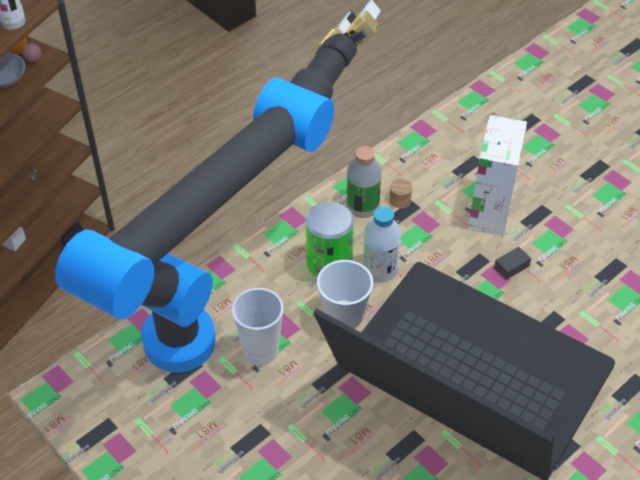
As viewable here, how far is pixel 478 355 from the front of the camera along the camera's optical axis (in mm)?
1614

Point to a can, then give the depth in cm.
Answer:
[328,235], 163.5 cm

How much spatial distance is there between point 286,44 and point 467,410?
7.301 feet

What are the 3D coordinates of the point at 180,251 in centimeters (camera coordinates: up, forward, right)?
(-3.1, 290.9, -37.2)

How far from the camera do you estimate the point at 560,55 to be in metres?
2.059

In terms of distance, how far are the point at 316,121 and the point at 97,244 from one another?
15.31 inches

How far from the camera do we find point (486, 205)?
68.14 inches

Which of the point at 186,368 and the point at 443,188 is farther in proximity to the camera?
the point at 443,188

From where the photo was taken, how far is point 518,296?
169.9 cm

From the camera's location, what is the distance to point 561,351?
1.620 meters

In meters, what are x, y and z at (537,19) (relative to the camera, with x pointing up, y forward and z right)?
(0.711, 3.522, 0.702)

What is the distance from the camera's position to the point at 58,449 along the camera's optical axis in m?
1.529

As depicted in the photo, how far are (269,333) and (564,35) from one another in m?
0.933

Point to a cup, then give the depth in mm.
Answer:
(258,315), 1611 mm

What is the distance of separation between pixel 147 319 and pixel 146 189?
4.800ft

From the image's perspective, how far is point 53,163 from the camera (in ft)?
8.799

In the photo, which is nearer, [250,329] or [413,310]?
[250,329]

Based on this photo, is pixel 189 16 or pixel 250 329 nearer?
pixel 250 329

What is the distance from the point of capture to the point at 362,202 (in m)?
1.771
